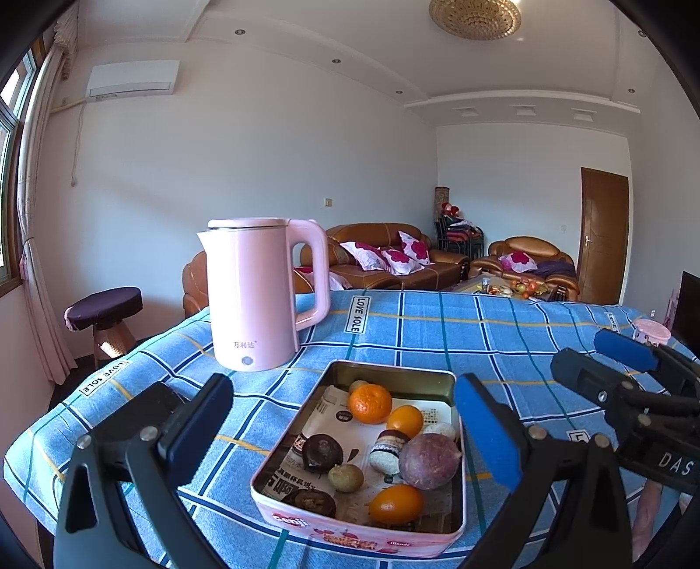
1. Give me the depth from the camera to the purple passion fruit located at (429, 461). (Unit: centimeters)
About 16.2 centimetres.
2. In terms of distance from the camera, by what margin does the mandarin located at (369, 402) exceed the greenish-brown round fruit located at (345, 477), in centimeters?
About 7.7 centimetres.
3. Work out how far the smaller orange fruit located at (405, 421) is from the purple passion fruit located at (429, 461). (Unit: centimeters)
About 7.5 centimetres.
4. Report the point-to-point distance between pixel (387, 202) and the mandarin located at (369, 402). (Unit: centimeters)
About 354.0 centimetres.
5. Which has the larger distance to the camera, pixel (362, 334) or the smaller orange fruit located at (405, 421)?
Pixel (362, 334).
